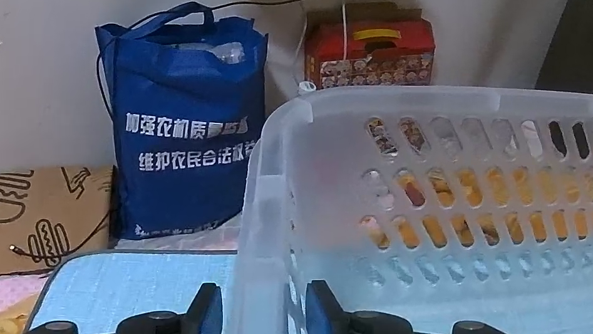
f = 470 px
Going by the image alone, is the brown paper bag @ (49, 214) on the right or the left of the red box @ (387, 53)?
left

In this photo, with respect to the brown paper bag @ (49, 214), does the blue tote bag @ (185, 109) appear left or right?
right

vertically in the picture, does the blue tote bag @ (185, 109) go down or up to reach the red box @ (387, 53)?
up

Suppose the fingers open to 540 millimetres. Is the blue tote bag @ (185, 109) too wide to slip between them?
no

